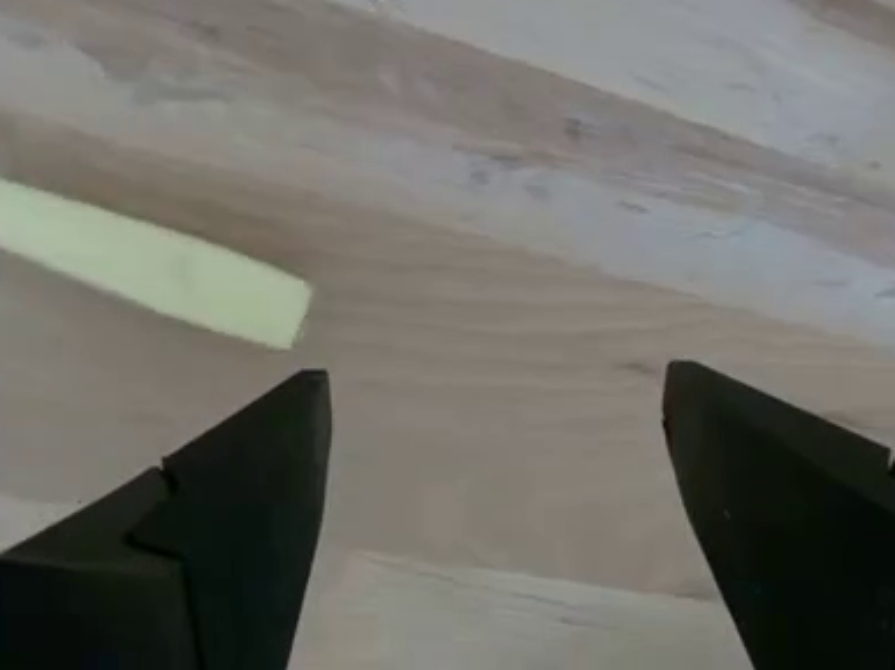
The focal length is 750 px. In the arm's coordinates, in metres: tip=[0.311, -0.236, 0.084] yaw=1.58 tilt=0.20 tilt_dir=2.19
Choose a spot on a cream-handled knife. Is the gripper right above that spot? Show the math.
Cream-handled knife: at (154, 265)
Going straight down, the gripper lands at: (408, 263)
Gap right in the picture ≈ -0.060 m
Gap up in the picture ≈ 0.004 m
Picture right, in the arm's axes = (cos(yaw), sin(yaw)) = (cos(1.58), sin(1.58)) = (-0.009, 1.000)
Picture up, in the arm's axes = (-sin(yaw), cos(yaw)) = (-1.000, -0.009)
Move = gap right × picture right + gap up × picture up = -0.060 × (-0.009, 1.000) + 0.004 × (-1.000, -0.009) = (-0.003, -0.060) m
Target = tip + move = (0.311, -0.236) + (-0.003, -0.060) = (0.308, -0.296) m
Distance to move = √((-0.003)² + (-0.060)²) = 0.060 m
Lined up (within 0.02 m)? 0.060 ≥ 0.02, so no
